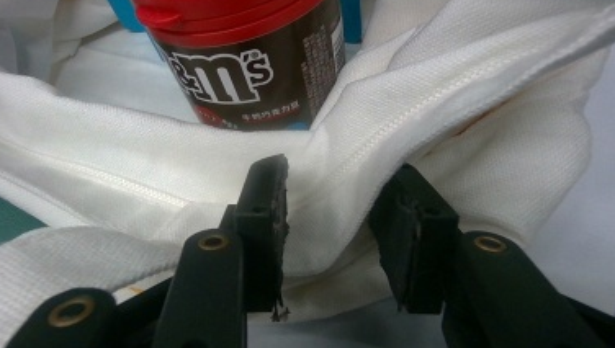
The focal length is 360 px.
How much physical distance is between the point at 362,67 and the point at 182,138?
0.212ft

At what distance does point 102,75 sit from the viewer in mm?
204

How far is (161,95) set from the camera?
0.605 feet

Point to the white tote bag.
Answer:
(457, 131)

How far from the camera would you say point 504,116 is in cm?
9.7

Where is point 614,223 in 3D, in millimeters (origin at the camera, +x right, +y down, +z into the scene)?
(95, 15, 114)

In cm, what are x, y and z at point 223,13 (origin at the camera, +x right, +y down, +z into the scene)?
(-2.1, -4.0, 8.7)

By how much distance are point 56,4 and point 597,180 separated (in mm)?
270

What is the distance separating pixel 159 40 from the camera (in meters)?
0.10

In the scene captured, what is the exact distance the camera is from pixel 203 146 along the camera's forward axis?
0.384 feet

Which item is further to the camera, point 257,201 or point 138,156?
point 138,156

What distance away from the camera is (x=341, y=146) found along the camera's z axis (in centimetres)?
9.7

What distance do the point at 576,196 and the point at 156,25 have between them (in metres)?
0.14

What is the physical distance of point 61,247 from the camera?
5.9 centimetres

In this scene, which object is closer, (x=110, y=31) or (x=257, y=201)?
(x=257, y=201)

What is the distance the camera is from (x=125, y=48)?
217mm

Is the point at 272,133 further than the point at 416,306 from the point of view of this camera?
Yes

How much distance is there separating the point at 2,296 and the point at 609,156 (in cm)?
16.9
